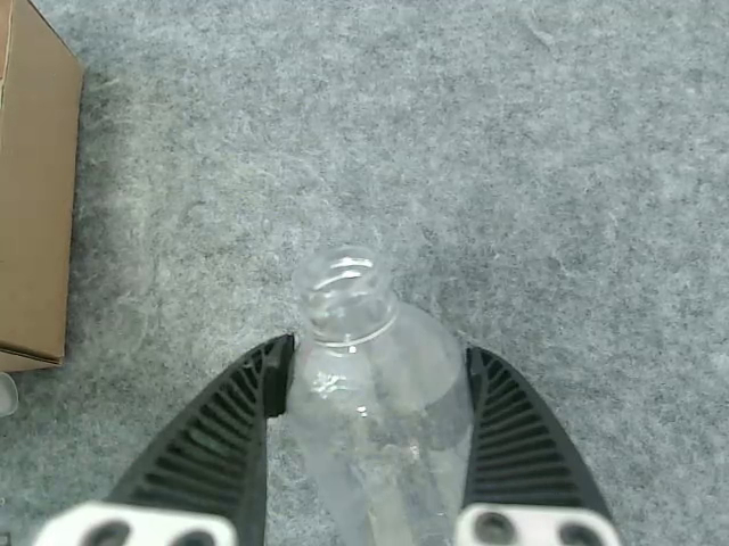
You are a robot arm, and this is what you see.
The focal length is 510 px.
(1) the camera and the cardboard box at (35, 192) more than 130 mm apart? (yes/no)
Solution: yes
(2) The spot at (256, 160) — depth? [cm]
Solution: 23.7
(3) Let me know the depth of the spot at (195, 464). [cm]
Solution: 9.0
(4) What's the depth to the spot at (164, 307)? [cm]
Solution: 21.8
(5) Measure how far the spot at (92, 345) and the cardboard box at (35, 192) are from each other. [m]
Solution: 0.065
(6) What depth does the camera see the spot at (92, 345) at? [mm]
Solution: 215
